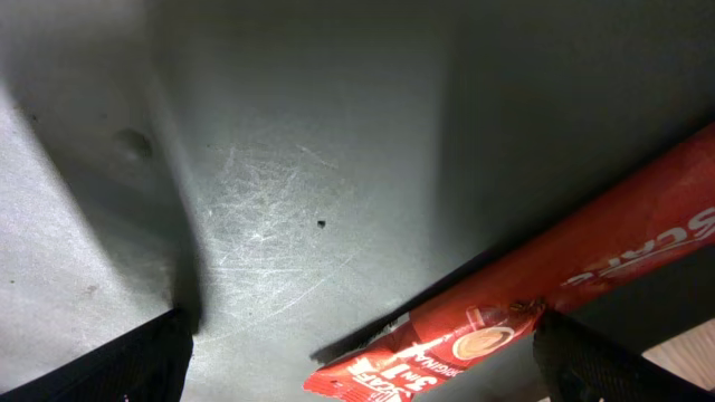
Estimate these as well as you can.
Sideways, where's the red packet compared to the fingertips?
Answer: right: 2.4 inches
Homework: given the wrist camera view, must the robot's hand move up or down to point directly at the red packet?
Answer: up
